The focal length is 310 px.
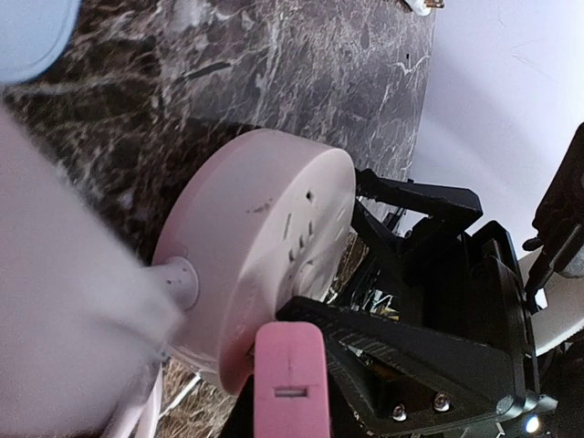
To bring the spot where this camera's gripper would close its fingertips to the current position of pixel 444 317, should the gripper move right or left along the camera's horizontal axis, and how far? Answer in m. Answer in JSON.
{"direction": "right", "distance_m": 0.072}

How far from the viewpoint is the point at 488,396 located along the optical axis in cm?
6.8

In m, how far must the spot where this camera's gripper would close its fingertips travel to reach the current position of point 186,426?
0.09

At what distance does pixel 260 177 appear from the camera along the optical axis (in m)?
0.08

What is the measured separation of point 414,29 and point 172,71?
291 mm

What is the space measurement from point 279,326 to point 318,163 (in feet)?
0.15

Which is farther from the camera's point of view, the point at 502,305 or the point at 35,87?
the point at 502,305

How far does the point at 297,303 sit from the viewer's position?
0.09 m

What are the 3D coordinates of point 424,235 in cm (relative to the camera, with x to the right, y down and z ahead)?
(7.3, 0.8, 15.3)

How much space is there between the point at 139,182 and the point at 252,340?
0.05 metres

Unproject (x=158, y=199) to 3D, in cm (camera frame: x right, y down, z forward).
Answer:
(-3.5, -0.6, 8.3)

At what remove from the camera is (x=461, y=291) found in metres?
0.13

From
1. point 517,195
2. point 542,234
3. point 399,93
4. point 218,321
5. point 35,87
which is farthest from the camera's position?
point 517,195

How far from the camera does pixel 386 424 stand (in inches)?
3.93

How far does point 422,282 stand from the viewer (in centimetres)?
15.7

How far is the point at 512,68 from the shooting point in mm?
360

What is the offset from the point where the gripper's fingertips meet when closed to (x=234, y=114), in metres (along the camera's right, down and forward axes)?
(-0.019, -0.089, 0.006)

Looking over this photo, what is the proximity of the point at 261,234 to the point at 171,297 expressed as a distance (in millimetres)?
25

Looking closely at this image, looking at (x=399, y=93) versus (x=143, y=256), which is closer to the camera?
(x=143, y=256)

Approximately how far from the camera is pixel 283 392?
2.45 inches

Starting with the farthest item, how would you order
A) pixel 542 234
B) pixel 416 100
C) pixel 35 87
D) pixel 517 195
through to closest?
pixel 517 195
pixel 416 100
pixel 542 234
pixel 35 87

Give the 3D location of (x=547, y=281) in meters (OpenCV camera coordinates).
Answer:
(0.111, 0.026, 0.098)

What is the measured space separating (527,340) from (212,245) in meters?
0.12

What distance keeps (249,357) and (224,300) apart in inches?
1.00

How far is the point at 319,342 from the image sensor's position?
7.0 cm

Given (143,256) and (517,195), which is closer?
(143,256)

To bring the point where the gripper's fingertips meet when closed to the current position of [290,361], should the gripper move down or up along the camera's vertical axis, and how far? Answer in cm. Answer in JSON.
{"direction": "up", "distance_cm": 2.2}
